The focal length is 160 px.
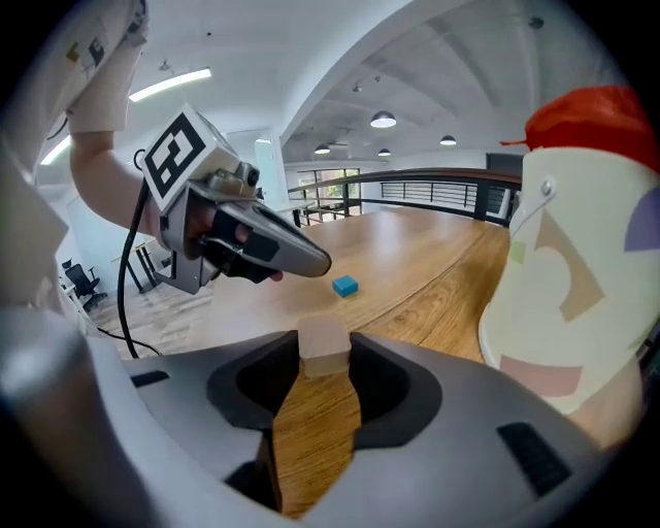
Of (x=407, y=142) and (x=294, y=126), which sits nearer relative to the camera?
(x=294, y=126)

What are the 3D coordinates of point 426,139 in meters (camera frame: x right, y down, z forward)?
(3.910, -4.650, 4.581)

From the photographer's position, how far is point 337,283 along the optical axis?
0.809 ft

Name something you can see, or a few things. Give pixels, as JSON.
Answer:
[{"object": "small tan wooden cube", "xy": [325, 347]}]

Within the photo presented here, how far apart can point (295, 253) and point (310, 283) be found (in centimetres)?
15.8

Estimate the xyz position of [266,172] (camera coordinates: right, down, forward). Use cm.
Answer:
(-139.7, -200.9, 324.8)

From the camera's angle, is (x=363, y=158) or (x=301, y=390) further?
(x=363, y=158)

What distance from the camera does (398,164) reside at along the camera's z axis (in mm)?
6292

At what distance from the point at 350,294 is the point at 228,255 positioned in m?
0.18

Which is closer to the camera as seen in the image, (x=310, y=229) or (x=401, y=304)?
(x=401, y=304)

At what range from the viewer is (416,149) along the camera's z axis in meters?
5.09

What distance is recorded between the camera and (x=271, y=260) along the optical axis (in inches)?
5.13

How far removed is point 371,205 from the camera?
7.99 metres

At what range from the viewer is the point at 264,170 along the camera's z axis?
3258mm

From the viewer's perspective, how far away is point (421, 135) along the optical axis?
15.180 ft

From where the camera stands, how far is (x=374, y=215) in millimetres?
750

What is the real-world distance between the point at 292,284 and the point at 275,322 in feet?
0.31

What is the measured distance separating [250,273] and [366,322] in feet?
0.51
